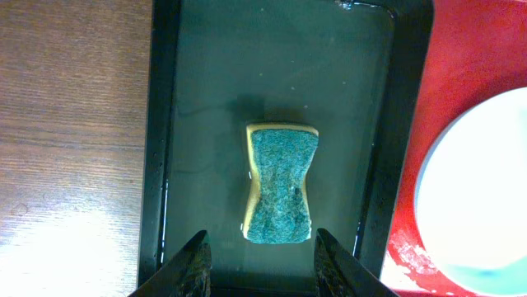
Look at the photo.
Query: In this image, how far are the gripper's fingertips from the sponge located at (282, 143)? No need to be exact. Spell it out.
Result: Eleven centimetres.
Query: Can you confirm the dark green tray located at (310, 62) lies to the right of the end effector? (Y/N)
Result: Y.
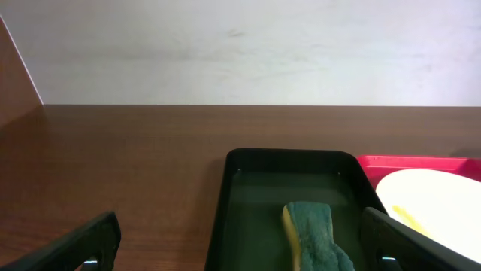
Query: In this image, how far are the gripper's fingertips from the sponge? No need to be exact. Spell it out.
Result: Seventeen centimetres.
